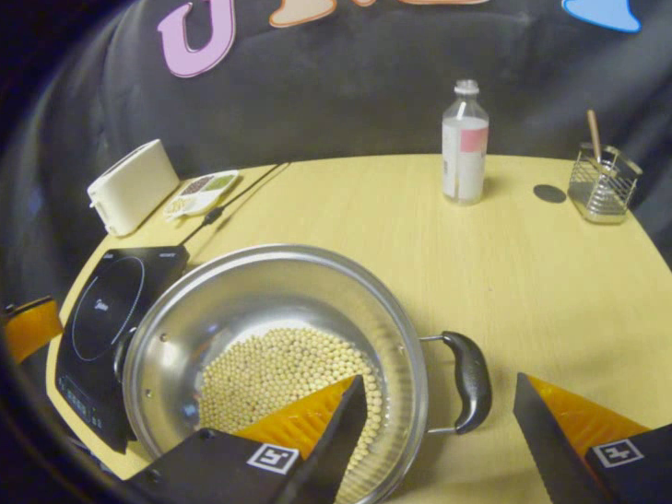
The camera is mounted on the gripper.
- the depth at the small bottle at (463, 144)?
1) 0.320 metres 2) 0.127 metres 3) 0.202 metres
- 1) 0.320 metres
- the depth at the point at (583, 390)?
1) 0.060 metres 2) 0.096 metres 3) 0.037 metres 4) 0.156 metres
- 4) 0.156 metres
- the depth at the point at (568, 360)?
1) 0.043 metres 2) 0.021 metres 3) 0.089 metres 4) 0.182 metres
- 4) 0.182 metres
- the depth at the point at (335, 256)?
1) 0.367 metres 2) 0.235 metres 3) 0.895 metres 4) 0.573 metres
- 2) 0.235 metres
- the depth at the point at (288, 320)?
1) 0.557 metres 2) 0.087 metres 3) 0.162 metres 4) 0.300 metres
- 4) 0.300 metres
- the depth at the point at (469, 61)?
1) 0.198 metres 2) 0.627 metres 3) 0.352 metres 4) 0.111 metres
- 3) 0.352 metres
